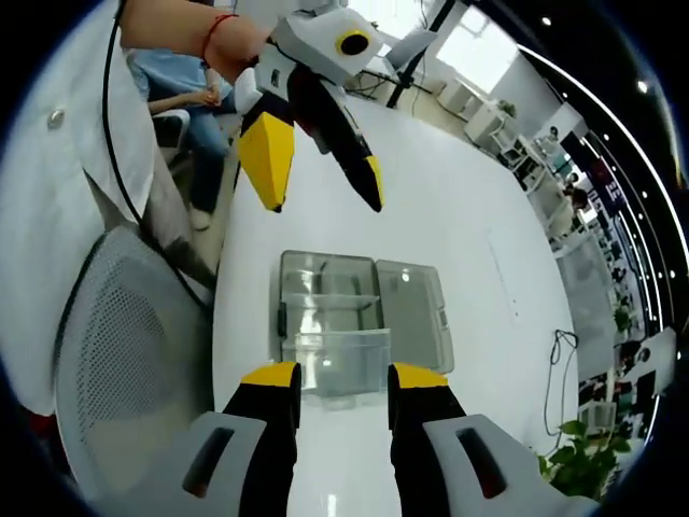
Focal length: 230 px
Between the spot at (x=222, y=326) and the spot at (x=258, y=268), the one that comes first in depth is the spot at (x=222, y=326).
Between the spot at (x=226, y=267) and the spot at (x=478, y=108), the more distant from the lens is the spot at (x=478, y=108).
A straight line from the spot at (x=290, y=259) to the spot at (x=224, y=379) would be 16 cm long.
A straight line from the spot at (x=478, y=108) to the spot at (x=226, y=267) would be 494 cm long.
